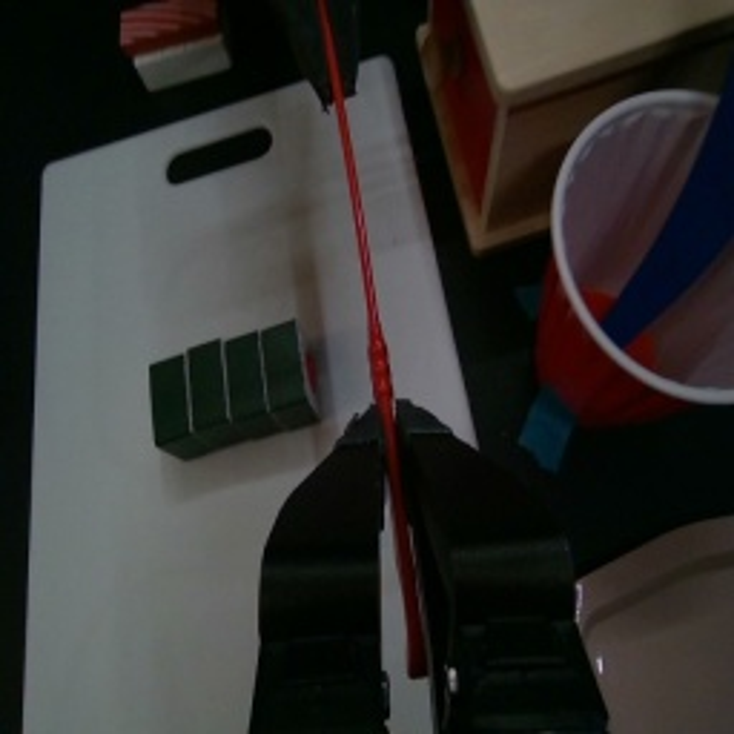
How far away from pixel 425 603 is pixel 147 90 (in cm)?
32.3

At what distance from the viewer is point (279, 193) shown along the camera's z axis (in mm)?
279

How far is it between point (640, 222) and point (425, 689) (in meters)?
0.19

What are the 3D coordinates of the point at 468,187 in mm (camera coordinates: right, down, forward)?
(57, -78, 257)

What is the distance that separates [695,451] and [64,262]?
37.1 cm

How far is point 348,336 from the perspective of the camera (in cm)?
25.2

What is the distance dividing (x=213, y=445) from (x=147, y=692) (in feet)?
0.31

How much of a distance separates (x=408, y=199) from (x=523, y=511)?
213 millimetres

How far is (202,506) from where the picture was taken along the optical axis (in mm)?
238

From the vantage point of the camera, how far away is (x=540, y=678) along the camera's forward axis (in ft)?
0.22

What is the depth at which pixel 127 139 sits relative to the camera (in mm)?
300

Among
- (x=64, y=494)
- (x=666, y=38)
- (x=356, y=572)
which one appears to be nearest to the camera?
(x=356, y=572)

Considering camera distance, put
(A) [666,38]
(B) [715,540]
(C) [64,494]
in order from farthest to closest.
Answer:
1. (C) [64,494]
2. (B) [715,540]
3. (A) [666,38]

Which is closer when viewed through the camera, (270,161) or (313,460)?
(313,460)

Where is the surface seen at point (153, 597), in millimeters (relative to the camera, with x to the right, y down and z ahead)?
(-112, 88, 229)

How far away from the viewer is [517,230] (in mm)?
248

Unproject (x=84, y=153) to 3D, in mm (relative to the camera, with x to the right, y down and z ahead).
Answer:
(-193, -109, 300)

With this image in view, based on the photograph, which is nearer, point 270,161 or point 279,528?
point 279,528

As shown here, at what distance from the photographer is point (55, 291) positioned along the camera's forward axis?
0.28 m

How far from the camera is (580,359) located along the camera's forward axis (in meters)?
0.17

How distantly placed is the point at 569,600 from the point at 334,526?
40 mm

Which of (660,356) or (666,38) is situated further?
(660,356)

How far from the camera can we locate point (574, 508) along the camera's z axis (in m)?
0.22
